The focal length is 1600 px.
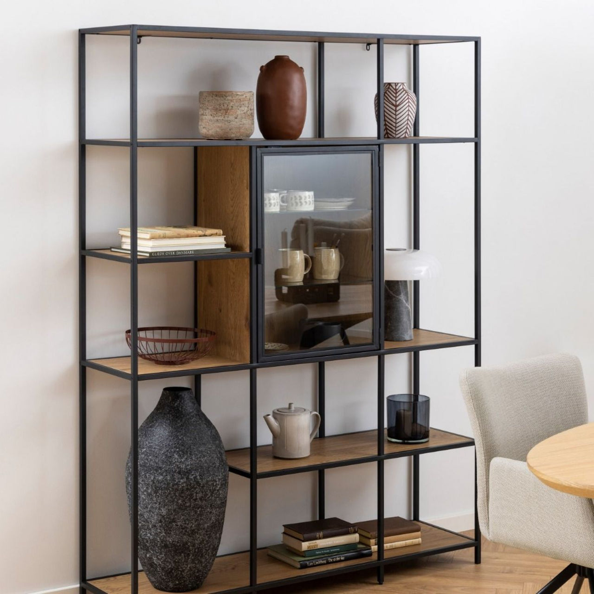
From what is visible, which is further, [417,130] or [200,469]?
[417,130]

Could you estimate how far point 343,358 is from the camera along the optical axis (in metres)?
5.46

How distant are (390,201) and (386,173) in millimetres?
112

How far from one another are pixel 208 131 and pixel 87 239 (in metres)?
0.55

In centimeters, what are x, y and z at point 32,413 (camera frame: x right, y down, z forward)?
(-86, 38, 518)

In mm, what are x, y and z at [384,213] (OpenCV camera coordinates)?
(342, -324, 6222)

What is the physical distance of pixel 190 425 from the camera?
16.7ft

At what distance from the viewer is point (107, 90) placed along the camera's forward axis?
17.2 ft

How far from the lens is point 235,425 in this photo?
5776 millimetres

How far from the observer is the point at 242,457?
5579 millimetres

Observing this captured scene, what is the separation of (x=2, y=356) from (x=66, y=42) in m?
1.02

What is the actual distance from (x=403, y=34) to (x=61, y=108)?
5.34ft

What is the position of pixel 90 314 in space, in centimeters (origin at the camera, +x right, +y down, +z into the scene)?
(-68, 6, 530)

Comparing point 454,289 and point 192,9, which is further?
point 454,289

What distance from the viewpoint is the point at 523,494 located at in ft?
14.5

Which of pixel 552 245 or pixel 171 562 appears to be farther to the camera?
pixel 552 245

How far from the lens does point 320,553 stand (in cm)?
566

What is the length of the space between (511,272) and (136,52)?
2.46 metres

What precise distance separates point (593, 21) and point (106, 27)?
2.73 metres

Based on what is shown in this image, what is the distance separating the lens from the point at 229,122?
509 centimetres

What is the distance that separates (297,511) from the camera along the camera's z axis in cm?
605
